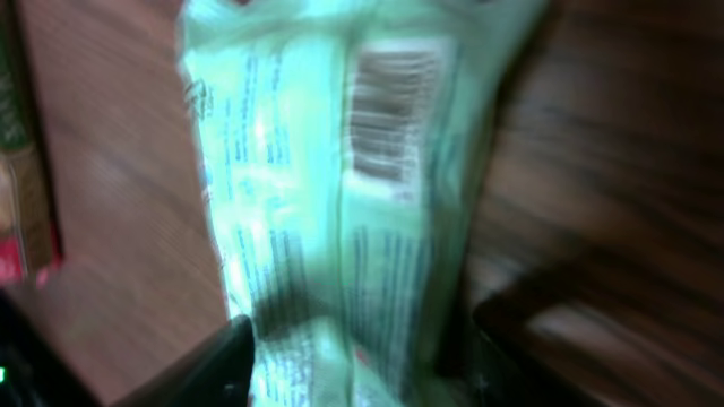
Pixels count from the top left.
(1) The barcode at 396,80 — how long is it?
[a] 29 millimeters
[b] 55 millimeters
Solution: a
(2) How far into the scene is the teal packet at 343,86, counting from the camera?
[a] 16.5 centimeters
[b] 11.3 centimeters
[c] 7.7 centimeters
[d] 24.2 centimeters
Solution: c
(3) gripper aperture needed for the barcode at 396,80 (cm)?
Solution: 1.6 centimeters.
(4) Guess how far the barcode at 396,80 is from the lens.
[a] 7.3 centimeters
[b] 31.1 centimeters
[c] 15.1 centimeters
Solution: a
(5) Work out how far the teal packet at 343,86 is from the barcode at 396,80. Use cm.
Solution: 1.1 centimeters.
